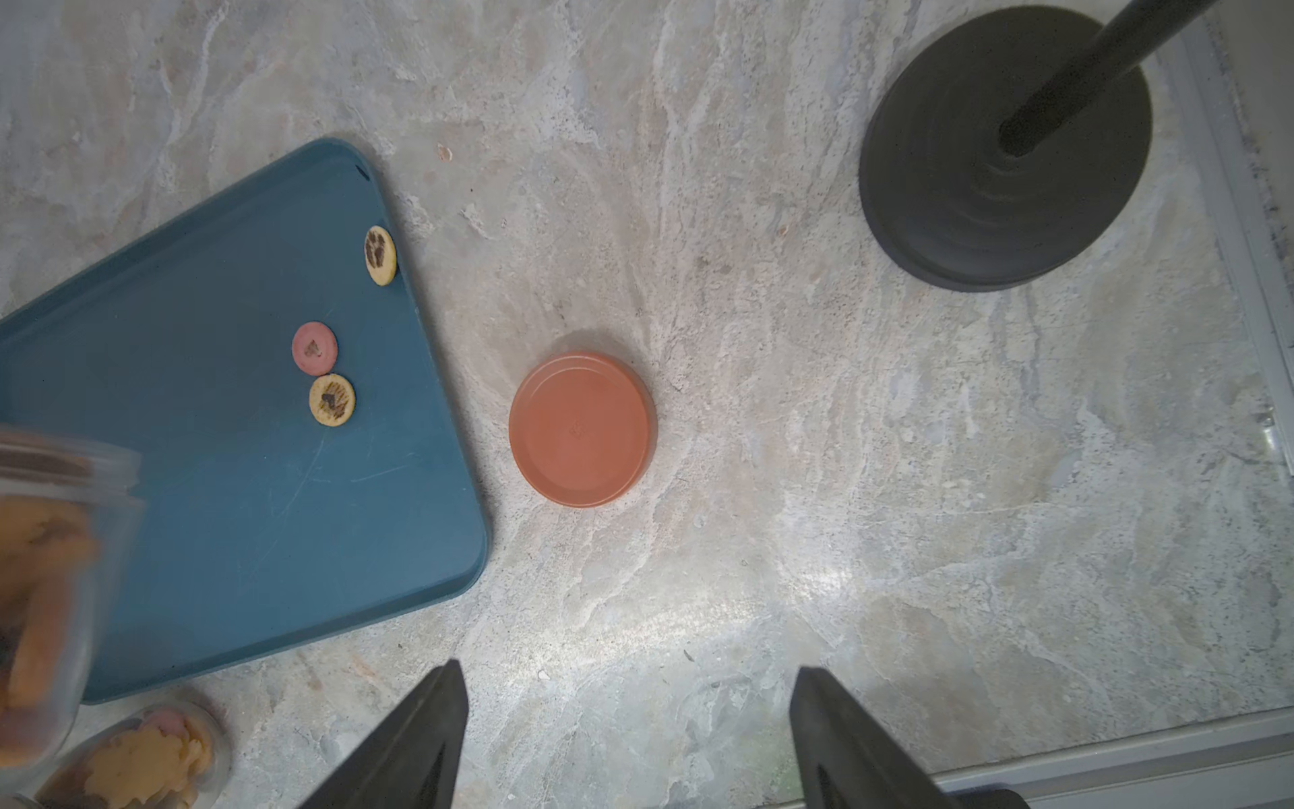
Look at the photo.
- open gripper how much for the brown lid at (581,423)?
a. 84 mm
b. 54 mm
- a.
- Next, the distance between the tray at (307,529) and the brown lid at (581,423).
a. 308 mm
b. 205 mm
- b.
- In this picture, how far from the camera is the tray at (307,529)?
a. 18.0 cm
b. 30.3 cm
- b.
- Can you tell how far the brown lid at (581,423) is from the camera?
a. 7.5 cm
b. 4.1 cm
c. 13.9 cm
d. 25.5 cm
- d.
